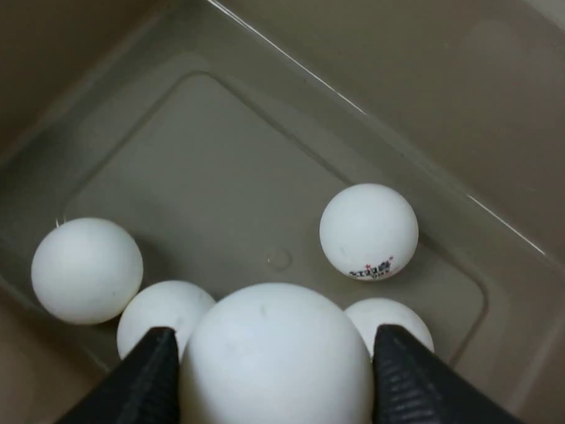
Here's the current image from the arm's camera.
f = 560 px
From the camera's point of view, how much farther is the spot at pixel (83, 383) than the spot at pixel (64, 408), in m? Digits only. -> 0.028
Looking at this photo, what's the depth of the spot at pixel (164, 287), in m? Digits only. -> 0.196
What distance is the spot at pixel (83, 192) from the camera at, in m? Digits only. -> 0.231
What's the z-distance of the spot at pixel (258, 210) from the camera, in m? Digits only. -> 0.244
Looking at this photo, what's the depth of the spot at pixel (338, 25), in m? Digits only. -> 0.245
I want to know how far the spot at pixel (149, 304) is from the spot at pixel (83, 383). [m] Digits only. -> 0.044
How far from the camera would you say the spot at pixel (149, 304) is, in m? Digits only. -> 0.189
